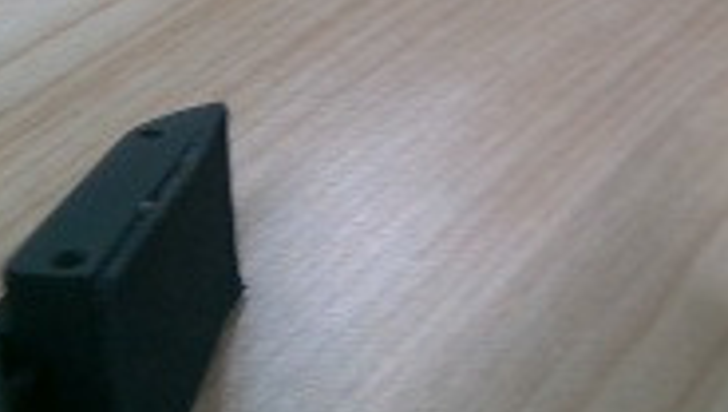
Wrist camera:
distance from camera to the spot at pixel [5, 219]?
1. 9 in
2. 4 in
2
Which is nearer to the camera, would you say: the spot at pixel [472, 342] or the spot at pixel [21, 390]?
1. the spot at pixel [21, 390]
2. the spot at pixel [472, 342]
1
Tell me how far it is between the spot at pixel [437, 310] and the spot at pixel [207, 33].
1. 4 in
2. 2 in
2
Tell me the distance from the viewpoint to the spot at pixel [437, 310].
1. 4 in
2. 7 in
1
